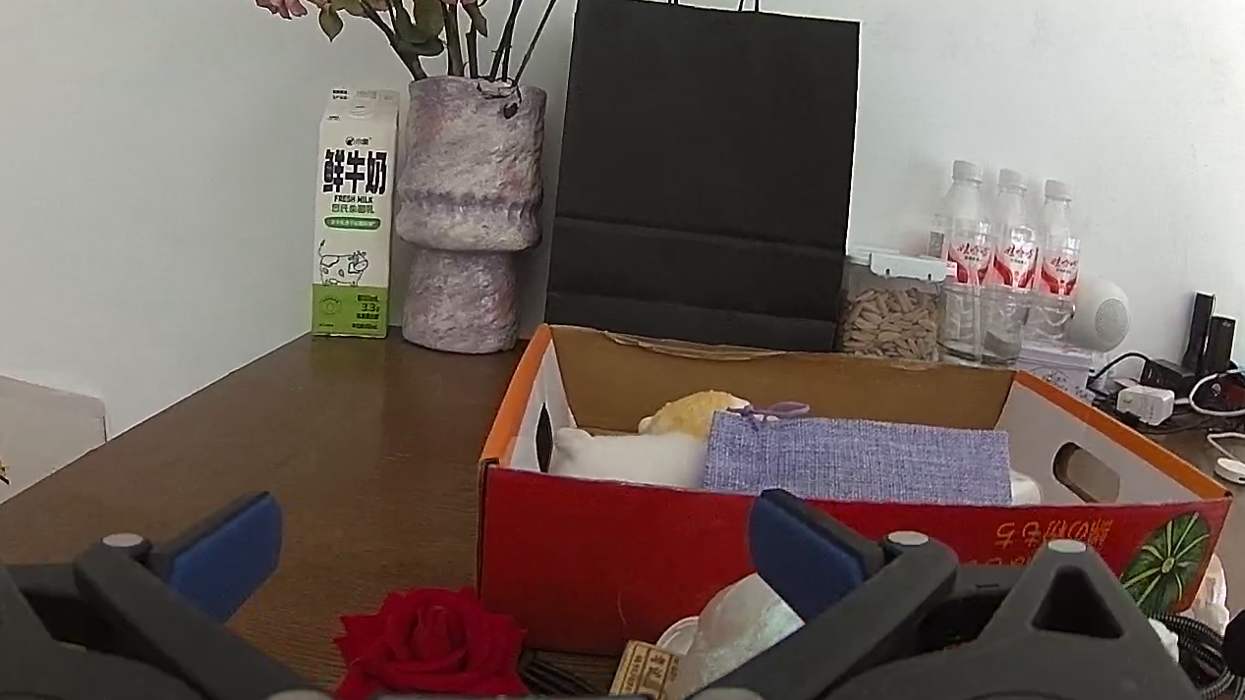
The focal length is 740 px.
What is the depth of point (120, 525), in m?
0.297
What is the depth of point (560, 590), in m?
0.234
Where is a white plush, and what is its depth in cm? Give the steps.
Position in the image: (600, 457)
Endpoints: (553, 448), (704, 462)
Apparent size = √((704 − 553)² + (462 − 448)²) = 152 px
Physical size ≈ 6.7 cm
Distance = focal length × physical size ÷ apparent size = 740 × 6.7 ÷ 152 = 32.6 cm
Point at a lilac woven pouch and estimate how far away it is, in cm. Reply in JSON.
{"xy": [874, 461], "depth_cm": 28.2}
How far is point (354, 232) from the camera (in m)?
0.671
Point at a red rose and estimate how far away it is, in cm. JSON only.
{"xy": [431, 638], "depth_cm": 19.7}
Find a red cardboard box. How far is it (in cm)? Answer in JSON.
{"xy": [595, 567], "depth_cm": 23.1}
